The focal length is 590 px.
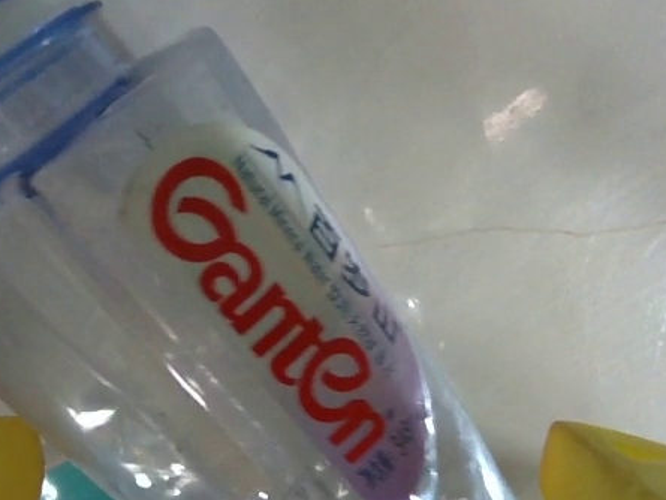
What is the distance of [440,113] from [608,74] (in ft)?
0.101

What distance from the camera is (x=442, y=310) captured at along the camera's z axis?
13.2 centimetres

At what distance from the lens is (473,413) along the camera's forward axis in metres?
0.148

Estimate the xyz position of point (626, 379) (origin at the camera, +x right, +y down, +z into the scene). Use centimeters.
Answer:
(7.0, 3.1, 14.7)

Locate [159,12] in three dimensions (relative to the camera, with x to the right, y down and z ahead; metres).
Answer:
(-0.029, -0.040, 0.096)

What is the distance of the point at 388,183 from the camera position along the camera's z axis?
11.6cm

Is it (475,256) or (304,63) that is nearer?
(304,63)

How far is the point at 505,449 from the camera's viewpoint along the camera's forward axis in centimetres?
15.5

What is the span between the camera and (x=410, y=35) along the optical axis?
102mm

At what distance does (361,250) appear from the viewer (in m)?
0.122

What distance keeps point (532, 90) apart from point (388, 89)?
27 mm

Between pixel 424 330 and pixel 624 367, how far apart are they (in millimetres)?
51

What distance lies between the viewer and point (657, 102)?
0.373 ft

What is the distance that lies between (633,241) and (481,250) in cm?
3.3

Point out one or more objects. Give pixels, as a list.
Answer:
- clear Ganten bottle [243,358]

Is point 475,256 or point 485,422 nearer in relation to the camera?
point 475,256

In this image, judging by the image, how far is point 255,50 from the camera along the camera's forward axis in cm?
10.1

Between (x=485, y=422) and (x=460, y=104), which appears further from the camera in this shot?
(x=485, y=422)
